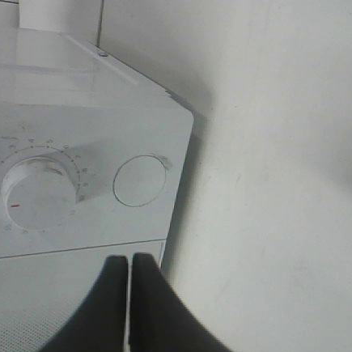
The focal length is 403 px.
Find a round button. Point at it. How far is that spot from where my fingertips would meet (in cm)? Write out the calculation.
Where the fingertips would meet: pixel (126, 283), depth ≈ 12.0 cm
Round button: pixel (140, 180), depth ≈ 24.8 cm
Forward = object depth − fingertip depth = 24.8 − 12.0 = 12.8 cm
Right of the fingertips ≈ 0.9 cm
Down from the fingertips ≈ -3.0 cm
Total distance = √(forward² + right² + down²) = √(12.8² + 0.9² + (-3.0)²) = 13.2 cm
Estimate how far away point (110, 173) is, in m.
0.24
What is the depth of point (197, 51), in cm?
27.1
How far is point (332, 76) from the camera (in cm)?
17.3
